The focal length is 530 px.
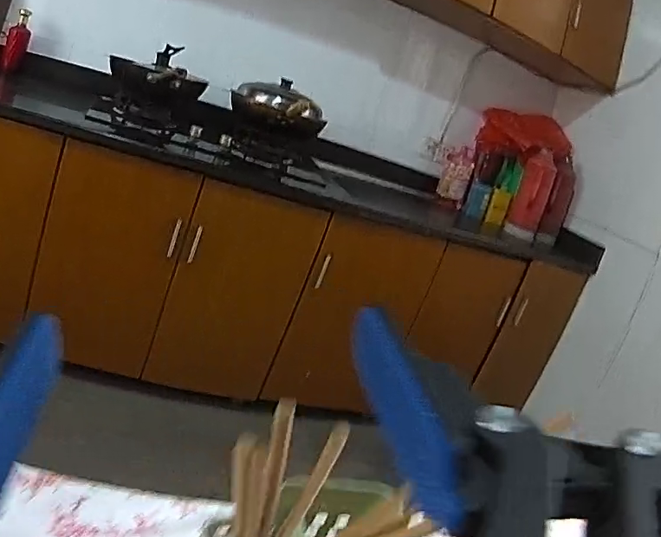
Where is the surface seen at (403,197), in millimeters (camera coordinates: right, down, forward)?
(265, -246, 1907)

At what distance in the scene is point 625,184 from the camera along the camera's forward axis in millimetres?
1871

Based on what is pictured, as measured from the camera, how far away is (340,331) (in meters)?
1.655

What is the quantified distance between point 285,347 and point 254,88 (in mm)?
791

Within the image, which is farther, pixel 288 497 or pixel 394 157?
pixel 394 157

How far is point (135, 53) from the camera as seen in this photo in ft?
5.374

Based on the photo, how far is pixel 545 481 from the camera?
0.082 metres

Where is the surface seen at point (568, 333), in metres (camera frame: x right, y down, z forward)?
(0.974, 0.291, 2.013)

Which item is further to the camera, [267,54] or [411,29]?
[411,29]

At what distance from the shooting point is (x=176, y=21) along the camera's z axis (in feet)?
5.392

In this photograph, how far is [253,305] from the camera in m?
1.526

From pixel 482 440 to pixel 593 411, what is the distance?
203.7cm

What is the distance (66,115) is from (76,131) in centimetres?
7.6

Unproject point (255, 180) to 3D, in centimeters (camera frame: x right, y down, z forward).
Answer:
(-19.4, -23.0, 138.2)

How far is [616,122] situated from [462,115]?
683 millimetres

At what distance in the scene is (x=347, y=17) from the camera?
1.840m

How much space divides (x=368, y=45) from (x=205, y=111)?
69.8cm

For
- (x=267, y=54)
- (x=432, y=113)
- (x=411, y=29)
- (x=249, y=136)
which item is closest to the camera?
(x=249, y=136)

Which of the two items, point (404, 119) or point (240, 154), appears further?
point (404, 119)

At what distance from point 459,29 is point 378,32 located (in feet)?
1.151

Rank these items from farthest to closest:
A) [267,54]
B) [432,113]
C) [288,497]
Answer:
[432,113] > [267,54] > [288,497]

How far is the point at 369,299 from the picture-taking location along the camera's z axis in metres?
1.643

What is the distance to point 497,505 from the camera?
7.8 centimetres
